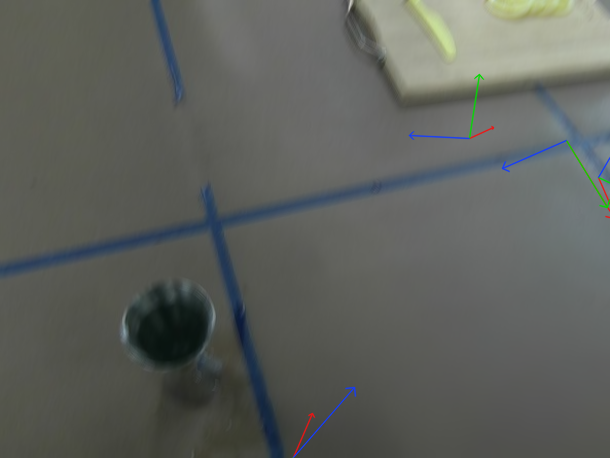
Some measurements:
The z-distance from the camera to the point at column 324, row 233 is 0.43 m.
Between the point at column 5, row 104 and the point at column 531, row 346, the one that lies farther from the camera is the point at column 5, row 104.
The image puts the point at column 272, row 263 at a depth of 0.41 m.
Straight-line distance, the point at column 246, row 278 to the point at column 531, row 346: 0.24 m.
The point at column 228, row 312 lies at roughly 0.38 m from the camera.
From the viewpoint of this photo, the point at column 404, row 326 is 0.39 m away.
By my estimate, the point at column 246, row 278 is 0.40 m from the camera.
